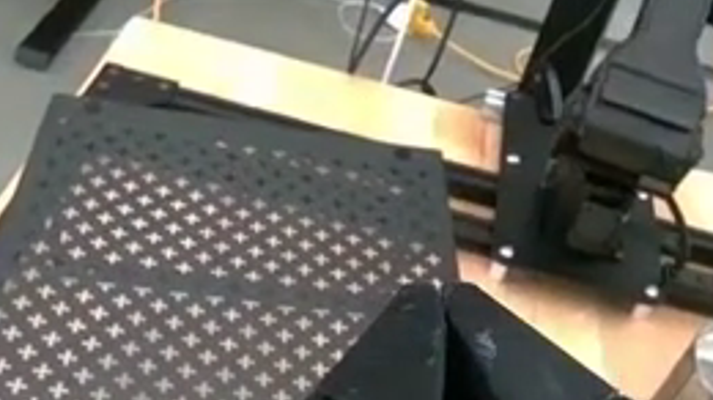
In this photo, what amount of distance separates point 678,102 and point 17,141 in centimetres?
154.3

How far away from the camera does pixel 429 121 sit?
2.447 ft

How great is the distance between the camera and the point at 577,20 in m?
0.942

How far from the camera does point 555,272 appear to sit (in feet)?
2.058

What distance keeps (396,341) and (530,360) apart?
0.52 inches

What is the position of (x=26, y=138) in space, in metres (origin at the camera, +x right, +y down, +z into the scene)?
(-0.683, -0.128, 1.823)

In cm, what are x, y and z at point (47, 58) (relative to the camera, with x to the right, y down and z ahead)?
(-69.9, -32.0, 199.2)

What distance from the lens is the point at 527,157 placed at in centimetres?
70.7

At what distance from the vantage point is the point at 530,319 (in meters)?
0.612

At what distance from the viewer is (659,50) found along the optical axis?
1.856ft

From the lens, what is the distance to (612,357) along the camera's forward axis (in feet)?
1.977

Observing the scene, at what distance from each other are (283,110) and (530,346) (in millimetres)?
638

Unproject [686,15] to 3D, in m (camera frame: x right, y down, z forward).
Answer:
(0.213, -0.120, 0.569)

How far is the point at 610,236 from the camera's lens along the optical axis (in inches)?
24.54

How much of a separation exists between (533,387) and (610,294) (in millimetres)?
572

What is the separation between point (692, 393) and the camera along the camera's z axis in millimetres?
497
